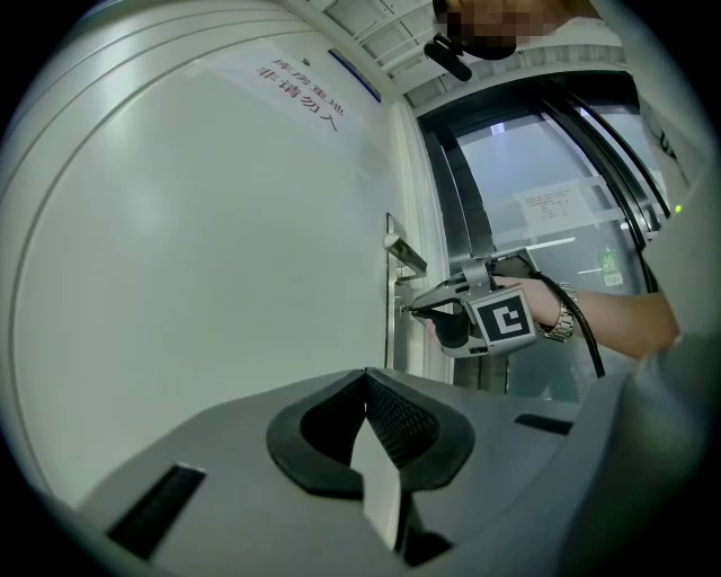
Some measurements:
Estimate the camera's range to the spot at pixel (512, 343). 13.5cm
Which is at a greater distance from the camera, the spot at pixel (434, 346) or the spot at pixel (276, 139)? the spot at pixel (434, 346)
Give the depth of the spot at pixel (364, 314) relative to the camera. 24.9cm
